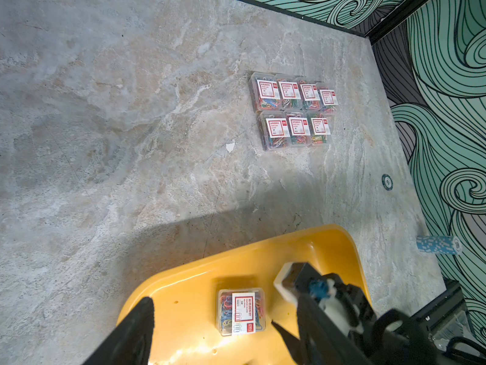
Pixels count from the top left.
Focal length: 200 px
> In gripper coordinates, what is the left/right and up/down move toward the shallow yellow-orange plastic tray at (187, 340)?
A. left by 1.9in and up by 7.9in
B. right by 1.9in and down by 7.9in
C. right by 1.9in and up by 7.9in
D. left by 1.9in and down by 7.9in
D
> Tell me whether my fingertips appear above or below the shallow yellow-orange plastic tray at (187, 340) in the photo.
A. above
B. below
A
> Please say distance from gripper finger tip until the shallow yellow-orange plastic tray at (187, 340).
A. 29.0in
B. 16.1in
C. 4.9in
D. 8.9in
D
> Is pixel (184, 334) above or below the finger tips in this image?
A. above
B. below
B
